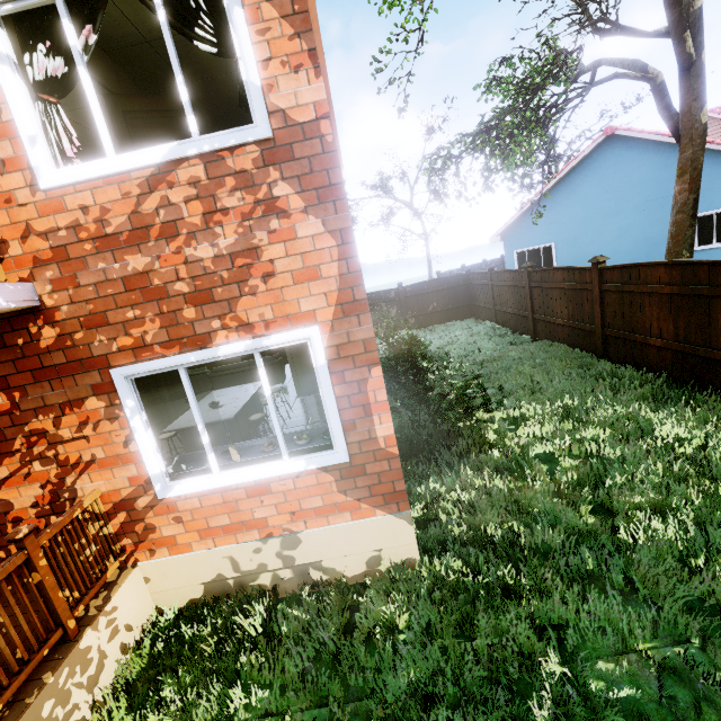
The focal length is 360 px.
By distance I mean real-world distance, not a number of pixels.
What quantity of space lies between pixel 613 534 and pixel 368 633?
280 cm

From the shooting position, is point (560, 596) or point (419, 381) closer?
point (560, 596)

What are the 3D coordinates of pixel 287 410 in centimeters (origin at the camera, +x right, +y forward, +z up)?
(-158, 783, -109)

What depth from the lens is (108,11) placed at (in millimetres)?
3979

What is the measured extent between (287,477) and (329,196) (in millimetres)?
2713

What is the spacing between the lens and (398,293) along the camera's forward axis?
1781cm

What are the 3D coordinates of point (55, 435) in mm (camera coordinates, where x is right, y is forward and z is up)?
(-3003, 3553, -738)

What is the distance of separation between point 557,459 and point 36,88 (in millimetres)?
7214

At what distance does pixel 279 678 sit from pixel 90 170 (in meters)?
4.47

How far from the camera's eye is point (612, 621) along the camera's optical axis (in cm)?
306

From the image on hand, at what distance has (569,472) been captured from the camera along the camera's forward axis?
507 centimetres

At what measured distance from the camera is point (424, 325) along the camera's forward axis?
59.6 feet

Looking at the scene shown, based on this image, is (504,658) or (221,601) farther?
(221,601)

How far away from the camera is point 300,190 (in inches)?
122

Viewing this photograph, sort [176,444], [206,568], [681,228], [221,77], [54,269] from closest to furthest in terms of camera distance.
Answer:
[54,269]
[206,568]
[221,77]
[176,444]
[681,228]

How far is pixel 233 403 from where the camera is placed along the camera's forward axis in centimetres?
624

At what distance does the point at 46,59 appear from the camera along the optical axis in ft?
9.70

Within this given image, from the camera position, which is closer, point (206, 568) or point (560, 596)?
point (560, 596)

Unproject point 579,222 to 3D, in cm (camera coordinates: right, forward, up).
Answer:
(1020, 1678, 642)

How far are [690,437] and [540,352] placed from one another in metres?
5.02

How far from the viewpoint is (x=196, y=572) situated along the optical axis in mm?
3934

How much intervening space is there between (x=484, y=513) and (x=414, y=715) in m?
2.33

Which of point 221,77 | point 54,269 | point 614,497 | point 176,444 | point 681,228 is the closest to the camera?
point 54,269
